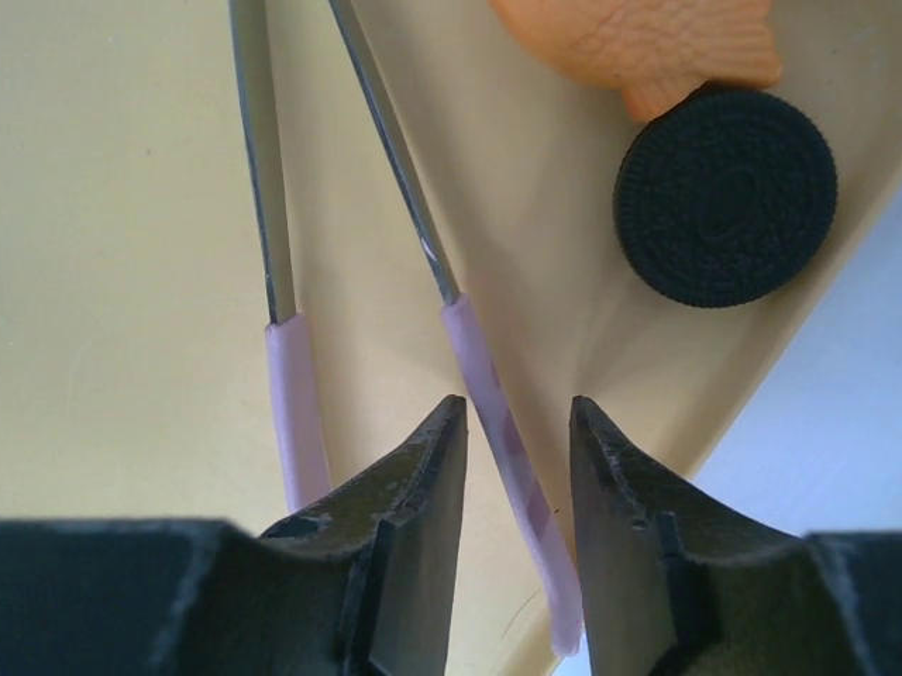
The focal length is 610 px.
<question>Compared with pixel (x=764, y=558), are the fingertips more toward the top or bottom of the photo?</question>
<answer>top</answer>
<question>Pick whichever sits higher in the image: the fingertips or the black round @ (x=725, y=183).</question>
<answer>the black round @ (x=725, y=183)</answer>
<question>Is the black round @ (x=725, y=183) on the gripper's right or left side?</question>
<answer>right</answer>
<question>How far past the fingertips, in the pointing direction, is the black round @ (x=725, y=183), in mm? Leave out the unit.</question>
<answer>24</answer>
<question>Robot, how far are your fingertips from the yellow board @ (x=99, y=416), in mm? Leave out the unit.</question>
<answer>114</answer>
